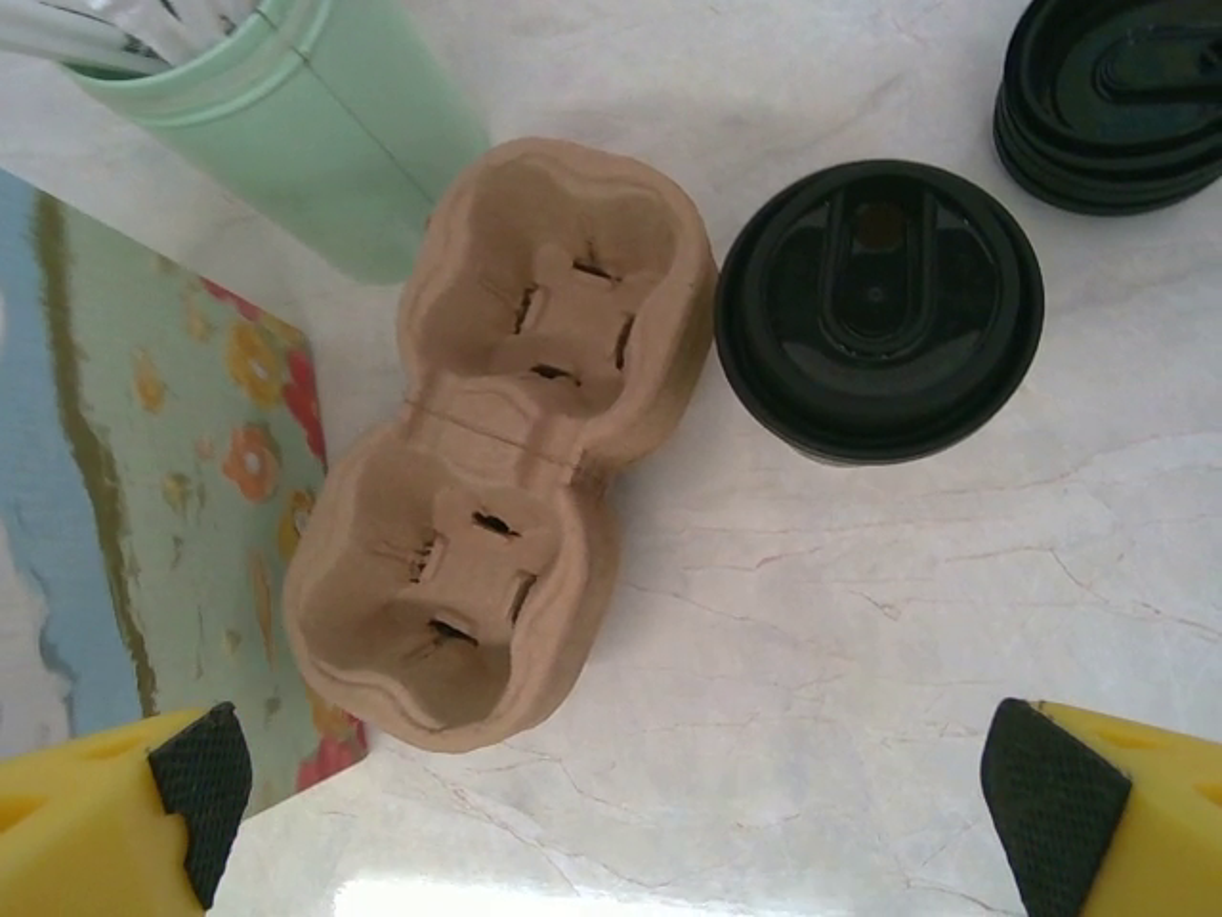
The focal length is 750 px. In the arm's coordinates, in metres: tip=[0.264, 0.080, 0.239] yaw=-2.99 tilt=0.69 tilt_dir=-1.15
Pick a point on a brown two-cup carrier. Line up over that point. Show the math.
Brown two-cup carrier: at (506, 516)
Going straight down, the gripper lands at: (727, 651)
Gap right in the picture ≈ -0.074 m
Gap up in the picture ≈ 0.052 m
Picture right, in the arm's axes = (cos(yaw), sin(yaw)) = (cos(-2.99), sin(-2.99)) = (-0.989, -0.151)
Picture up, in the arm's axes = (-sin(yaw), cos(yaw)) = (0.151, -0.989)
Move = gap right * picture right + gap up * picture up = -0.074 * (-0.989, -0.151) + 0.052 * (0.151, -0.989) = (0.081, -0.040) m
Target = tip + move = (0.264, 0.080) + (0.081, -0.040) = (0.345, 0.040) m
Length of the move = sqrt(0.081^2 + (-0.040)^2) = 0.090 m
Lined up already (within 0.02 m)? 0.090 >= 0.02, so no
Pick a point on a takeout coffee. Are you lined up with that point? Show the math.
Takeout coffee: at (877, 316)
Going straight down, the gripper lands at: (727, 651)
Gap right in the picture ≈ 0.052 m
Gap up in the picture ≈ 0.095 m
Picture right, in the arm's axes = (cos(yaw), sin(yaw)) = (cos(-2.99), sin(-2.99)) = (-0.989, -0.151)
Picture up, in the arm's axes = (-sin(yaw), cos(yaw)) = (0.151, -0.989)
Move = gap right * picture right + gap up * picture up = 0.052 * (-0.989, -0.151) + 0.095 * (0.151, -0.989) = (-0.037, -0.102) m
Target = tip + move = (0.264, 0.080) + (-0.037, -0.102) = (0.227, -0.022) m
Length of the move = sqrt((-0.037)^2 + (-0.102)^2) = 0.109 m
Lined up (within 0.02 m)? 0.109 >= 0.02, so no
